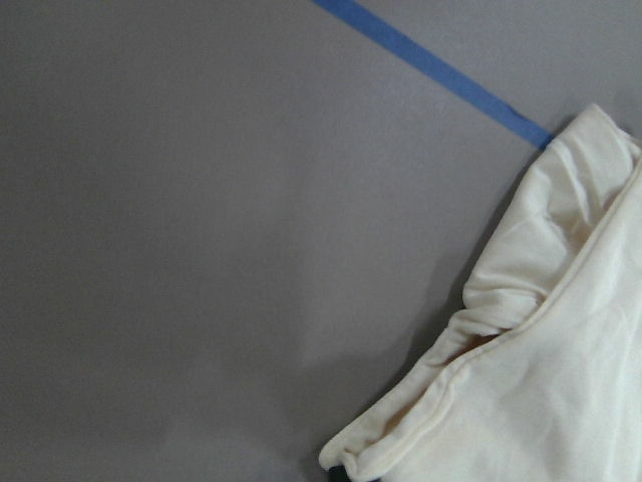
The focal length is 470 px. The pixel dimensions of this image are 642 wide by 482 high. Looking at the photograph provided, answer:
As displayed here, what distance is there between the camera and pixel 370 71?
0.618ft

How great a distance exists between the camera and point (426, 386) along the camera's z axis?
191mm

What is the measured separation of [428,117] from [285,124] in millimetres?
63

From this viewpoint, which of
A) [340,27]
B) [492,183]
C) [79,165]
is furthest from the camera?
[492,183]

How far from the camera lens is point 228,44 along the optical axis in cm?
17.1

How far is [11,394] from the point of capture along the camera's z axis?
14.6 cm

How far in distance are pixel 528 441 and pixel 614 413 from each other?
5.0 centimetres

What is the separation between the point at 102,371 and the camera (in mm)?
157

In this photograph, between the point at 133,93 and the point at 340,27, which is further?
the point at 340,27

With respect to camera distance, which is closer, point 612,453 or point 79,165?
point 79,165

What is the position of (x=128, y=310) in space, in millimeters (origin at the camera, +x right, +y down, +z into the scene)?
(-66, 23, 160)

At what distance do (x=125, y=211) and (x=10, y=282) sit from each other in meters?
0.041

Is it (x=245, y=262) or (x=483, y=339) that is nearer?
(x=245, y=262)

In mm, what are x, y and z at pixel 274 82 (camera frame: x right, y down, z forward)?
(-18, -61, 176)

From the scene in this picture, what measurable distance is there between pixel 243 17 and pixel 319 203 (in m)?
0.074

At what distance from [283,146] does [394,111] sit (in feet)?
0.165

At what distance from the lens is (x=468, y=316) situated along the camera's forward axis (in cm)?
20.0

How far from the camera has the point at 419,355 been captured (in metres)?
0.200

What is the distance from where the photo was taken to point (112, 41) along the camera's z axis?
0.519ft

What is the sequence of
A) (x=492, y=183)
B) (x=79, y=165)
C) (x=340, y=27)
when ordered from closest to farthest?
(x=79, y=165)
(x=340, y=27)
(x=492, y=183)

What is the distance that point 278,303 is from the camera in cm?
17.4

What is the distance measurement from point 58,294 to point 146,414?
5.0 centimetres

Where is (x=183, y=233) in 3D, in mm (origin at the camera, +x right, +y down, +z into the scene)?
(-49, -4, 164)
